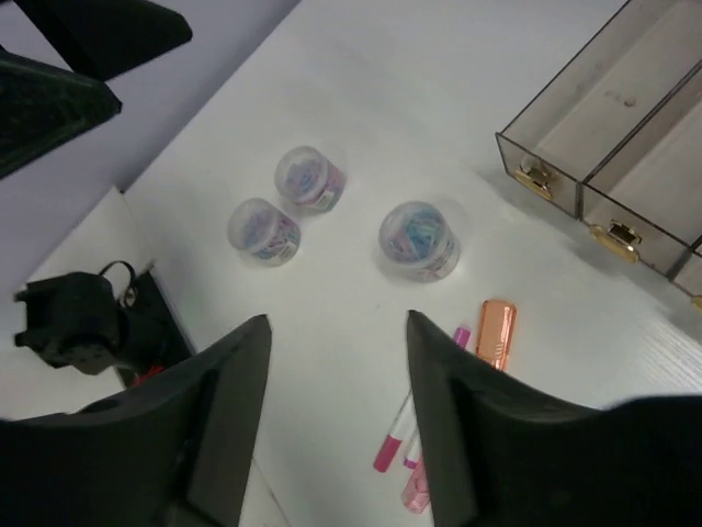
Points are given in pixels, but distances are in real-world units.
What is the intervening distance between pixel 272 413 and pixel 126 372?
0.210 m

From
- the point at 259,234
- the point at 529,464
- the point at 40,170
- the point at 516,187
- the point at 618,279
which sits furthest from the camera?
the point at 40,170

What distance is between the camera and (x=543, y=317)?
34.9cm

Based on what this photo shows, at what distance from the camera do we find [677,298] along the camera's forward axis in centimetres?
31.3

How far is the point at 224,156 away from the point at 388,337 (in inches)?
13.63

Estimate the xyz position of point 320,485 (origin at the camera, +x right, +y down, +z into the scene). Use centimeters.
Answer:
(-2.9, 19.5, 38.3)

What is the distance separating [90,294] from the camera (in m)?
0.410

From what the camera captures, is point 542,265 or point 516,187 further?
point 516,187

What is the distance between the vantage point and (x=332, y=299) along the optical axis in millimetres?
439

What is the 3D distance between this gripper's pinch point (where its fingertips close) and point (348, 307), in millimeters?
280

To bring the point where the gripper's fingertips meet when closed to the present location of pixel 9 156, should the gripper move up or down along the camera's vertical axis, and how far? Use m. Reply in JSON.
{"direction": "up", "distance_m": 0.063}

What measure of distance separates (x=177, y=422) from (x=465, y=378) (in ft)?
0.180

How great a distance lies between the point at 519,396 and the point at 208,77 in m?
0.669

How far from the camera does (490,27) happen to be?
462 millimetres

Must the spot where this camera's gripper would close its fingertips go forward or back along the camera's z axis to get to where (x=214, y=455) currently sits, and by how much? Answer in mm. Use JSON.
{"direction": "back", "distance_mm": 57}

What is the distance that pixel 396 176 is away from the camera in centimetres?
45.4

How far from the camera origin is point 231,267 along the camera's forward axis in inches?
20.15

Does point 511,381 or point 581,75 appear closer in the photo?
point 511,381

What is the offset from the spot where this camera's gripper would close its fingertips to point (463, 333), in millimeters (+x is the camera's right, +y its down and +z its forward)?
(99, 37, 219)

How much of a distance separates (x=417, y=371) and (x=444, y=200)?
1.022 feet

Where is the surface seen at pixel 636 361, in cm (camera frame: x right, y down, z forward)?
(20.6, 6.9, 31.2)

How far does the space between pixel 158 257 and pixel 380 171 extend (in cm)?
31.7

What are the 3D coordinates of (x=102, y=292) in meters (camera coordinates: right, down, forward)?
(-0.245, 0.025, 0.421)

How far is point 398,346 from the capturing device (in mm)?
394

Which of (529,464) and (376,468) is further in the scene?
(376,468)

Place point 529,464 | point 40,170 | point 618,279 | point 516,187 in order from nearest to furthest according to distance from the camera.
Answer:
1. point 529,464
2. point 618,279
3. point 516,187
4. point 40,170

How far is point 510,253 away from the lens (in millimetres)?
377
